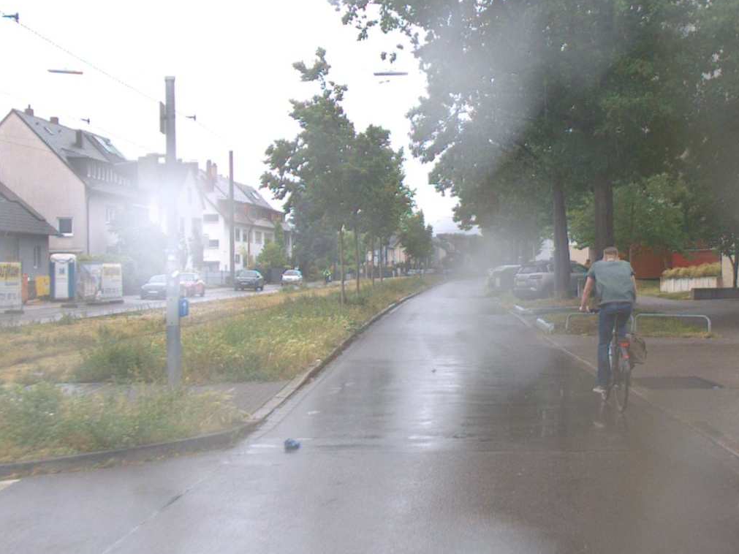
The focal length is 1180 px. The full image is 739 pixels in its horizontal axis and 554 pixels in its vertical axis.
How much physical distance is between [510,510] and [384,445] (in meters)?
2.78

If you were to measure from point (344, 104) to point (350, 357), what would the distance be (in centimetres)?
1610

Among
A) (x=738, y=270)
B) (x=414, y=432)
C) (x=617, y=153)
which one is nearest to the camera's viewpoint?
(x=414, y=432)

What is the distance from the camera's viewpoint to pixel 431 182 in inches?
2520

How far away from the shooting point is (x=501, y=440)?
10.3 m

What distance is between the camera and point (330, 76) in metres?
35.5

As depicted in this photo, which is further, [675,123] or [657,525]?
[675,123]

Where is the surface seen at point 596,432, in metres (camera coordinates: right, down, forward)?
(2.32, 1.51, 11.91)

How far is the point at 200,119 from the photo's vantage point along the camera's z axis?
10.0 meters

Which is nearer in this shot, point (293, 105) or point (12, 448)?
point (12, 448)

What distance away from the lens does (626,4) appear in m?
23.3

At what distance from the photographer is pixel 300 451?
33.1 feet

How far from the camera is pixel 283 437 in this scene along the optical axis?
10.7 m

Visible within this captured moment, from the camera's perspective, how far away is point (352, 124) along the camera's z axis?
1626 inches

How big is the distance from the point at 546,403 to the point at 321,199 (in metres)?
24.5

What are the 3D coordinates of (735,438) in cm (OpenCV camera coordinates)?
(314, 132, 992)

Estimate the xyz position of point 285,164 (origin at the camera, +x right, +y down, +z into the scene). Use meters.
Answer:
(-2.52, -3.22, 35.83)

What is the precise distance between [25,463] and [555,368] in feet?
17.8

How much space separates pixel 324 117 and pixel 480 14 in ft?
22.0

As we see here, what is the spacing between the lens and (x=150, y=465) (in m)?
9.54

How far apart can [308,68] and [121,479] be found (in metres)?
27.0

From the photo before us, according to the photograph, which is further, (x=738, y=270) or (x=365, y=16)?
(x=738, y=270)

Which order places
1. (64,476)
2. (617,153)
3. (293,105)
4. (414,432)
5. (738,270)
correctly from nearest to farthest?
(64,476) → (414,432) → (617,153) → (293,105) → (738,270)
